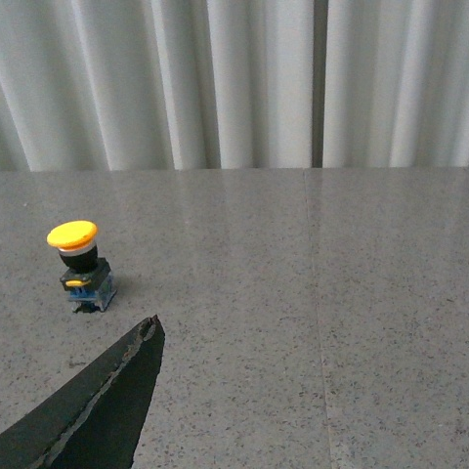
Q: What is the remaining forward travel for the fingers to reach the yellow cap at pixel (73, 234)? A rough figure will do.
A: 20 centimeters
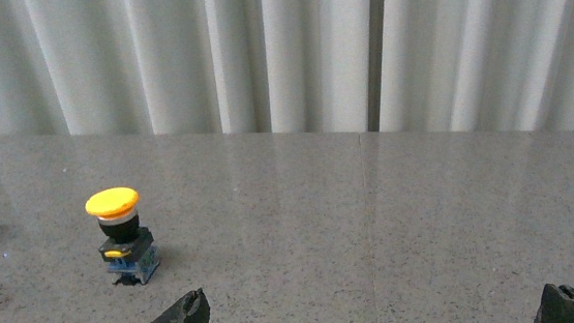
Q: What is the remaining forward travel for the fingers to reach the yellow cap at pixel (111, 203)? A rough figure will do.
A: 20 centimeters
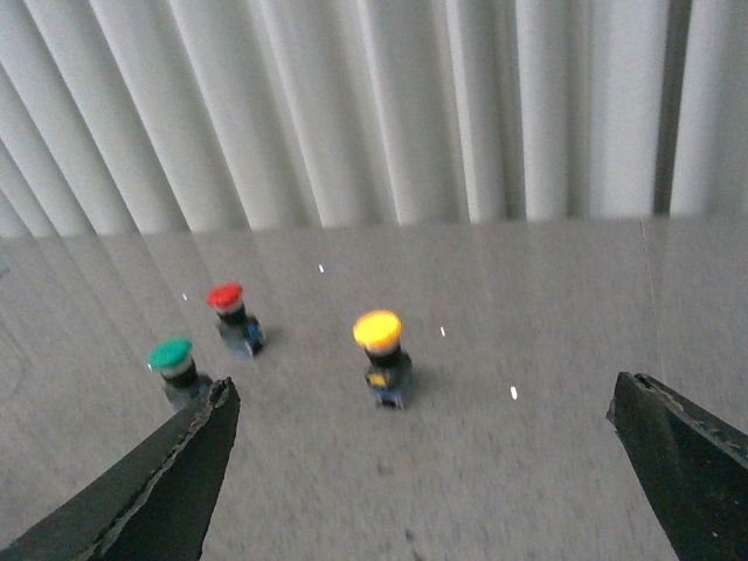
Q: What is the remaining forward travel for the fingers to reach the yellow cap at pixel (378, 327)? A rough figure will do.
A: 22 centimeters
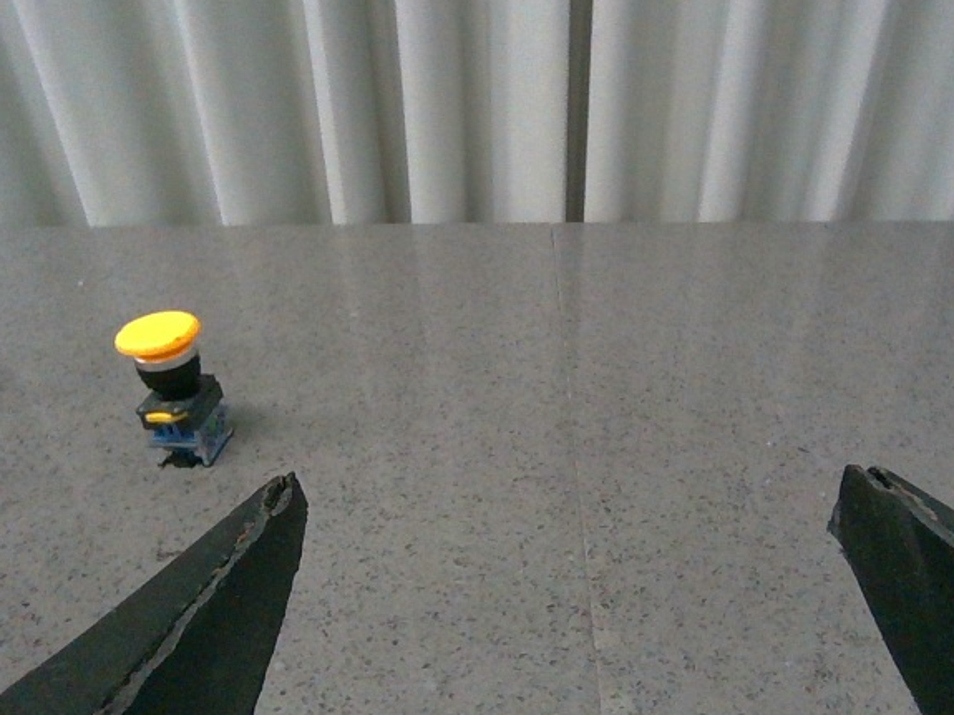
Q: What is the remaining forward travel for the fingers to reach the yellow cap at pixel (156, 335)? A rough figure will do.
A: 20 centimeters
